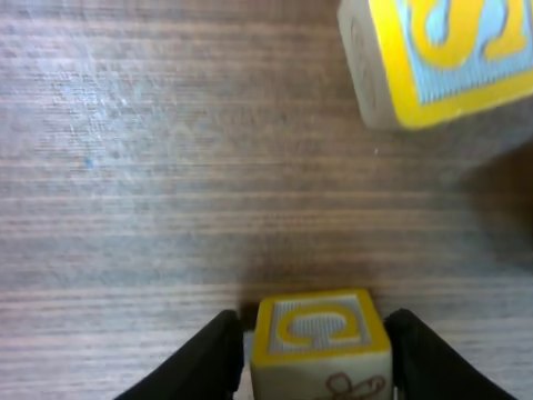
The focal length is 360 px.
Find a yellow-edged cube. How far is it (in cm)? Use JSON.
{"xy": [321, 329], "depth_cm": 8.3}
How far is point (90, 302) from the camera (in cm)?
9.9
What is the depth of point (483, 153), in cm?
9.7
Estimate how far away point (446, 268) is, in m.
0.10
